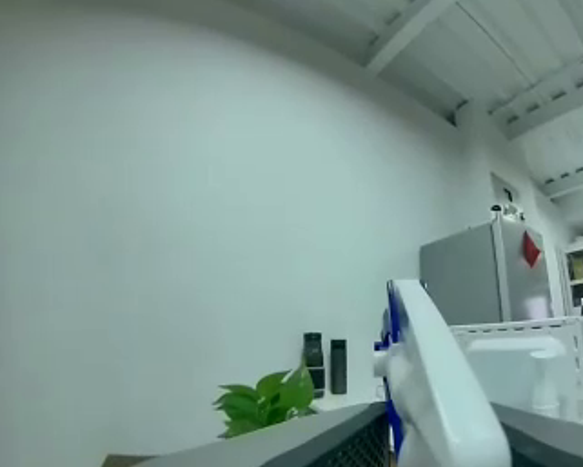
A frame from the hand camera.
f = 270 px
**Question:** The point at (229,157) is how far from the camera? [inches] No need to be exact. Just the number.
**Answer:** 46

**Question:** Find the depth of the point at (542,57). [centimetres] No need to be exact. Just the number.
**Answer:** 120

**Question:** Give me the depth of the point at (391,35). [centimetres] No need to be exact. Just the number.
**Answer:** 141

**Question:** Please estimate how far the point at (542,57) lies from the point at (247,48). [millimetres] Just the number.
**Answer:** 1909

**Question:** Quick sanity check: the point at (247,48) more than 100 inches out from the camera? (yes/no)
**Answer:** no

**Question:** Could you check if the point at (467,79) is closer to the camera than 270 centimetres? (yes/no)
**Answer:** yes

